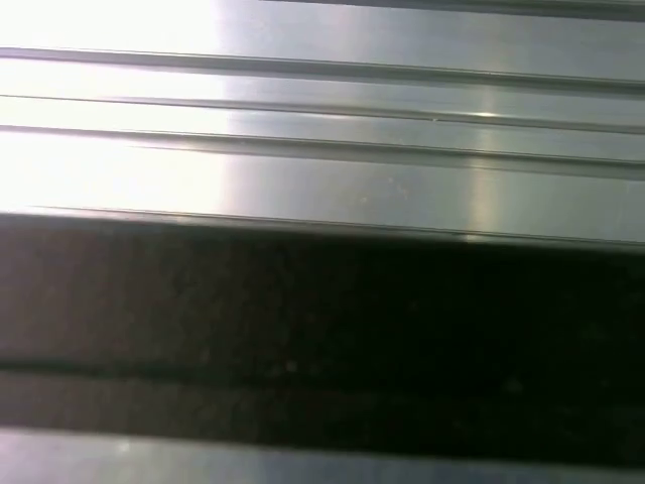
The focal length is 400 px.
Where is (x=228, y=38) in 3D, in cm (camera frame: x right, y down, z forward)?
(-4.5, -10.2, 19.3)

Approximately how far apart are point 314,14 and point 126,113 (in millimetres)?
105

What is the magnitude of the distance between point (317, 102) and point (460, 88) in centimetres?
6.9

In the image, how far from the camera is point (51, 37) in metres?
0.197

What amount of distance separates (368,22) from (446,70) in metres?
0.044

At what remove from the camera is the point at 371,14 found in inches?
7.52

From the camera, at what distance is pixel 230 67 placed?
0.634ft

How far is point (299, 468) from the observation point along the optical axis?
0.168 metres

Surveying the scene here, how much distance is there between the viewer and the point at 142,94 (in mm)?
196

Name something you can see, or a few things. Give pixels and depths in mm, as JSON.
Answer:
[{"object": "slatted table", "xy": [404, 152], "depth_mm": 195}]

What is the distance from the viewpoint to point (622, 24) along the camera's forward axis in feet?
0.614

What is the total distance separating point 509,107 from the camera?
19.0cm

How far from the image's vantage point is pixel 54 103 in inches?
7.79

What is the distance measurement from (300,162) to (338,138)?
22mm

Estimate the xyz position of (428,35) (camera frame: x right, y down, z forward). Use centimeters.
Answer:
(5.2, -10.2, 19.0)
